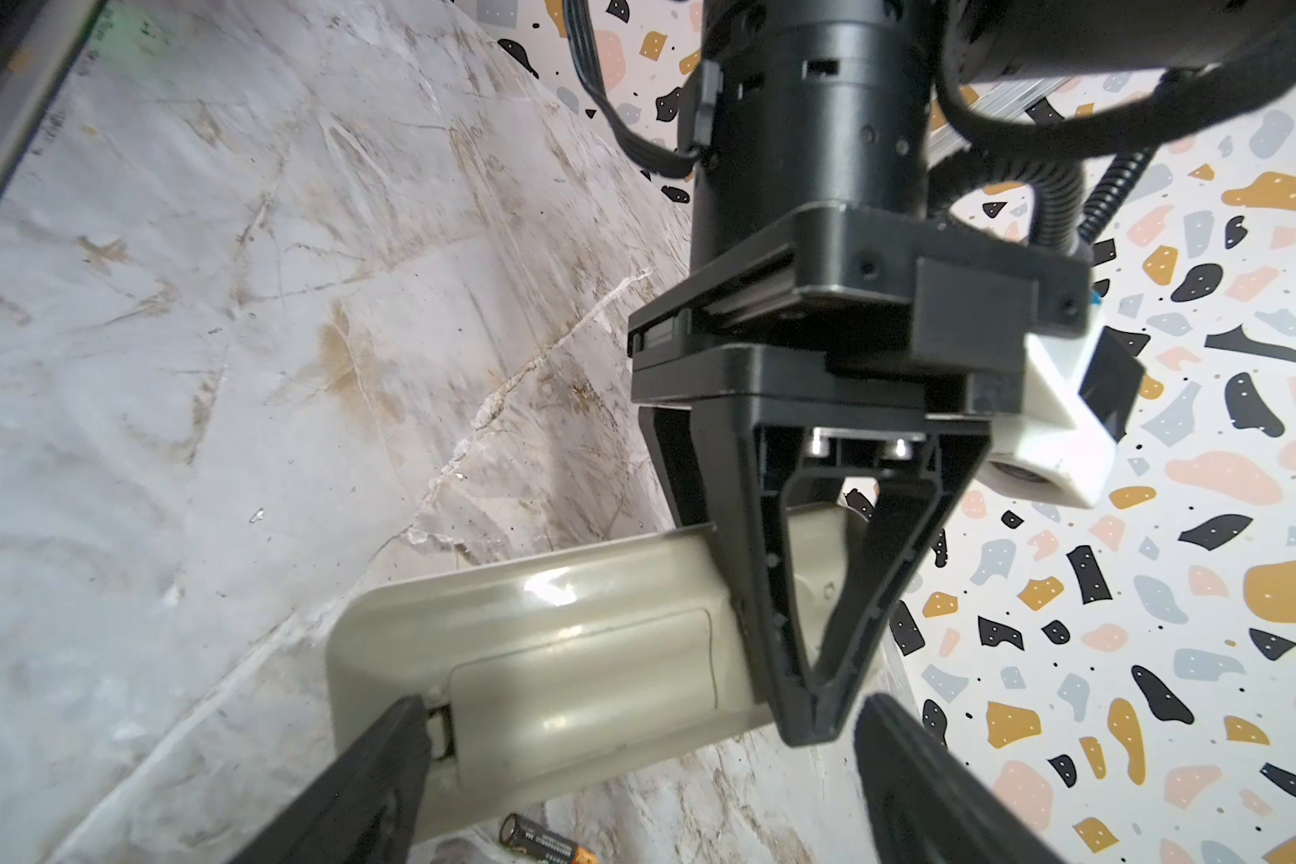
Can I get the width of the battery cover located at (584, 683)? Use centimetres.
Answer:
2.4 cm
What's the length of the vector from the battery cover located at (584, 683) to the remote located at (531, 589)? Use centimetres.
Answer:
2.1 cm
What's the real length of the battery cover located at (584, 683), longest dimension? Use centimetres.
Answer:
5.4 cm
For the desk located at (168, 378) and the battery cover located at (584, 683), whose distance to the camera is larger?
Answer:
the desk
